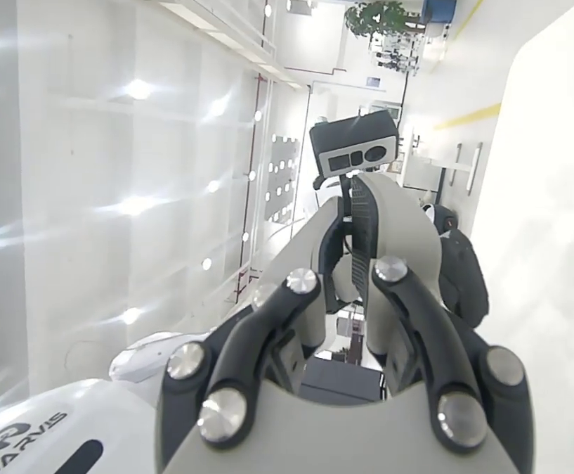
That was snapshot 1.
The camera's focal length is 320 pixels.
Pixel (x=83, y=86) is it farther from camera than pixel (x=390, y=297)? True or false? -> True
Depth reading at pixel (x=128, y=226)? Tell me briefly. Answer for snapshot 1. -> Maybe 6.03 metres.
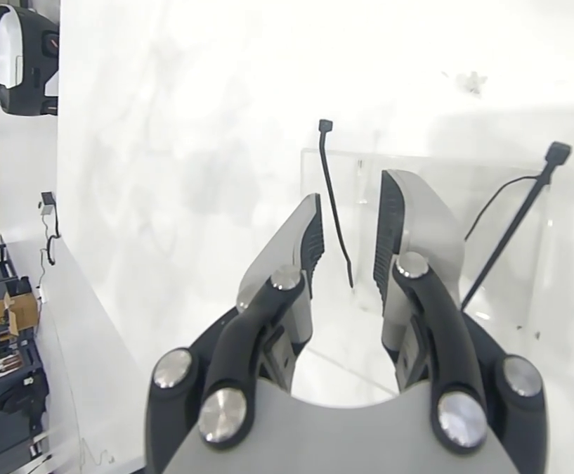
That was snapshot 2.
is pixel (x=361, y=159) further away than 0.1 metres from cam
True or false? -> True
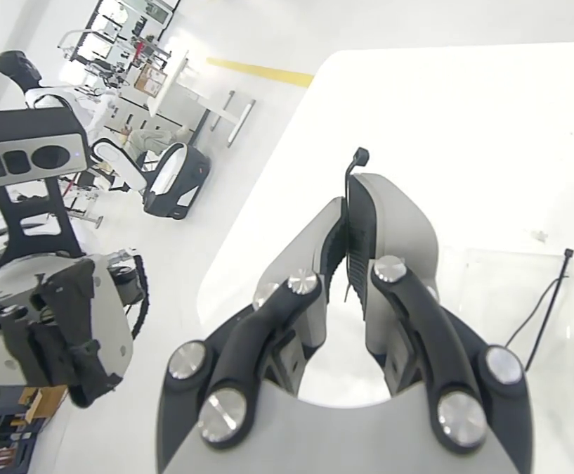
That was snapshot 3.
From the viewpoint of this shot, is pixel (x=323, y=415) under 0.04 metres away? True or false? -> False
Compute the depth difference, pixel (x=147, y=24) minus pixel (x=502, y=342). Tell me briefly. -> About 5.62 metres.
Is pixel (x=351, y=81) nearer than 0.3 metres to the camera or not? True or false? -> False
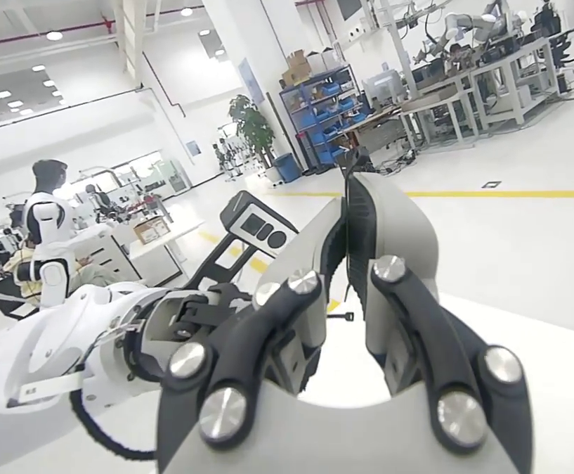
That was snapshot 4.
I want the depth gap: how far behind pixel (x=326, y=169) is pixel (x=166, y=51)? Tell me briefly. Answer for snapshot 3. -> Approximately 5.18 metres.
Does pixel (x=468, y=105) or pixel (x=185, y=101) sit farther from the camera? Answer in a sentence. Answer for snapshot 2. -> Pixel (x=185, y=101) is deeper.
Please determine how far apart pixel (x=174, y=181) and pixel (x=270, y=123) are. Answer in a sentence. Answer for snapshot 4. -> I get 2.93 metres.
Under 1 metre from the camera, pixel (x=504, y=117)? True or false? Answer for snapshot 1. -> True
